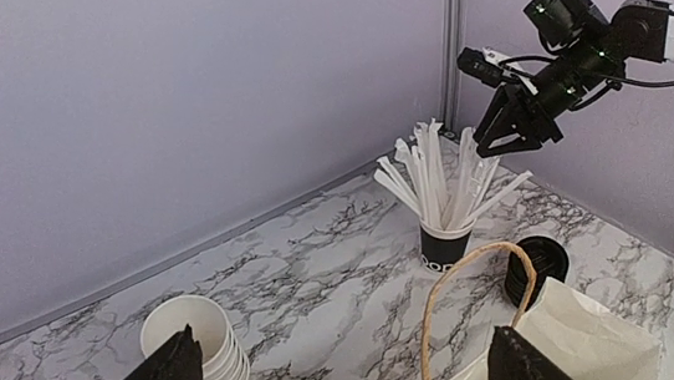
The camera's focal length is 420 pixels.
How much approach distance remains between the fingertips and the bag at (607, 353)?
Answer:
About 3.9 in.
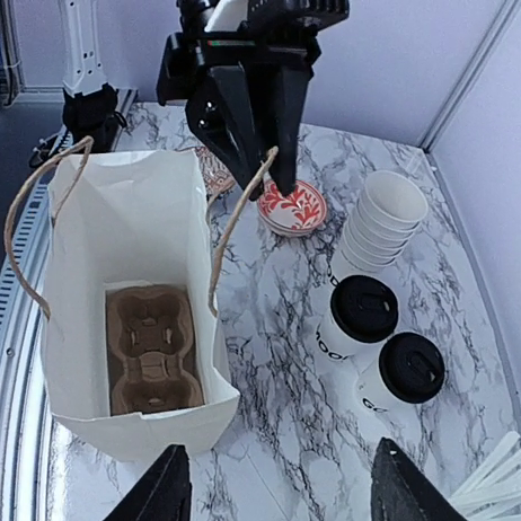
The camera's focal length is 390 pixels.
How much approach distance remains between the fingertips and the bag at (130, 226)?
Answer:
About 11.4 in.
